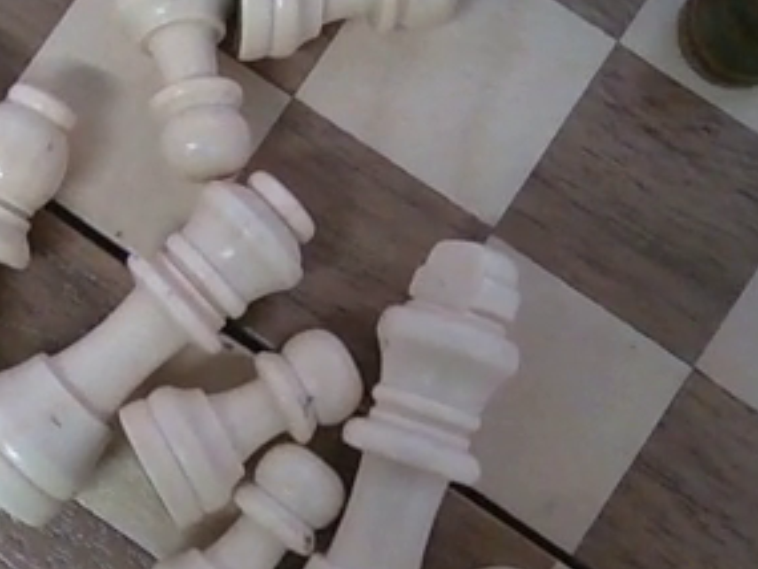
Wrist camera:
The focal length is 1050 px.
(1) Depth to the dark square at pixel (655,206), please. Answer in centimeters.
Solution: 13.2 centimeters
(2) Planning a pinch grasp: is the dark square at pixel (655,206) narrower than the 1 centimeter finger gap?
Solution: No
